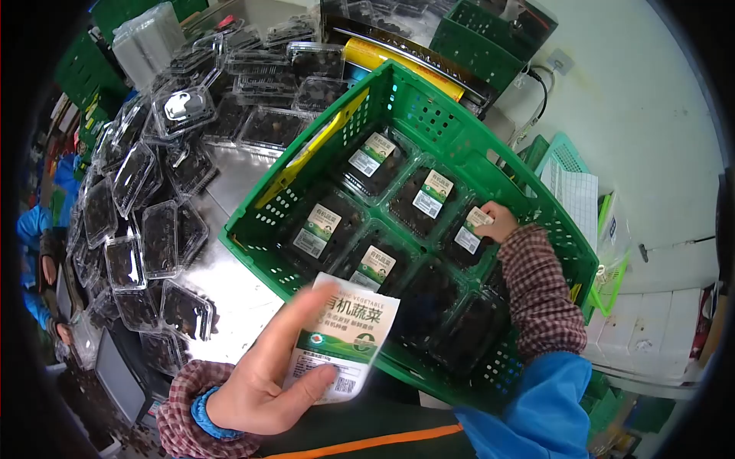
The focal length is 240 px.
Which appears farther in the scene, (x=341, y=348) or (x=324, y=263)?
(x=324, y=263)

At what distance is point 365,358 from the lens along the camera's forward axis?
152 millimetres

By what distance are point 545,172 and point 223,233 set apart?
2.563 feet

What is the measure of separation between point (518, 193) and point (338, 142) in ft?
1.28

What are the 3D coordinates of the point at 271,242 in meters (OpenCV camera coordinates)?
(-0.200, 0.029, 0.418)

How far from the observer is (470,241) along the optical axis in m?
0.47

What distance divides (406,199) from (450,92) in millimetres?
343

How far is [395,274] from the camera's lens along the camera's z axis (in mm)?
456

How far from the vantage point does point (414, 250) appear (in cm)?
47.0

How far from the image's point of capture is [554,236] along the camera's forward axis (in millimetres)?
428

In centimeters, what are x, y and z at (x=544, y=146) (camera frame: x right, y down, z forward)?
(59.4, -28.5, 63.7)

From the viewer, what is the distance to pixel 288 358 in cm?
13.8

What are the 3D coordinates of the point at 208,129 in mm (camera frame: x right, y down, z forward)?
(-464, -271, 485)

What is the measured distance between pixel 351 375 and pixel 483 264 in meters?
0.46

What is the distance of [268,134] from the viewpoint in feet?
1.59

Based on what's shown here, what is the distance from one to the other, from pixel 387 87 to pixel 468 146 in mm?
193

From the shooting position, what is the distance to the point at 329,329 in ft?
0.47

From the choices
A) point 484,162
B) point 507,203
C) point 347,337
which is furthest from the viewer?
point 507,203

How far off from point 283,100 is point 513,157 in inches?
21.21

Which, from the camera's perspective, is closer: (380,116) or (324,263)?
(324,263)

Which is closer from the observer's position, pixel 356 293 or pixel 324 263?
pixel 356 293

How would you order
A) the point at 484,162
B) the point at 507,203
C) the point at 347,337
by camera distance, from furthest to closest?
the point at 507,203 → the point at 484,162 → the point at 347,337

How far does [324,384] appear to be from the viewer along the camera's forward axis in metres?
0.14
